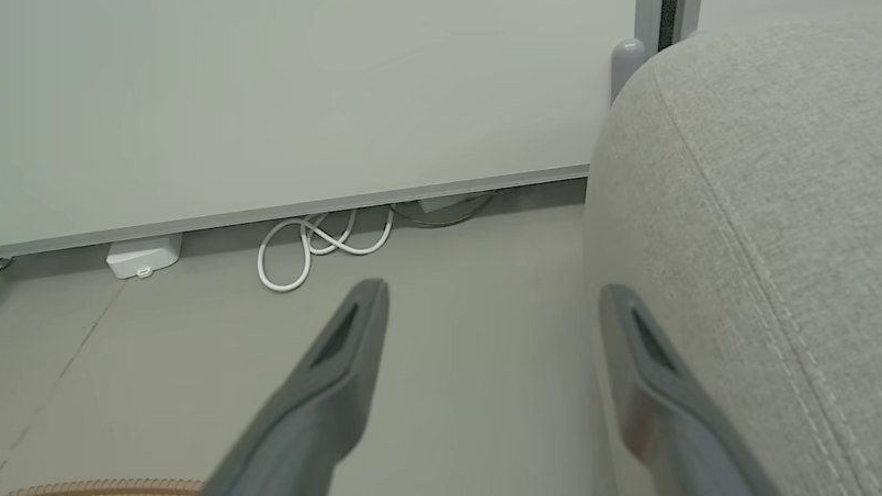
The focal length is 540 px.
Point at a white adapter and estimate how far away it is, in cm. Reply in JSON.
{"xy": [142, 256], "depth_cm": 76.8}
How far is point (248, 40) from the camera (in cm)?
57.8
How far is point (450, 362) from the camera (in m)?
0.605
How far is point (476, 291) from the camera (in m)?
0.682
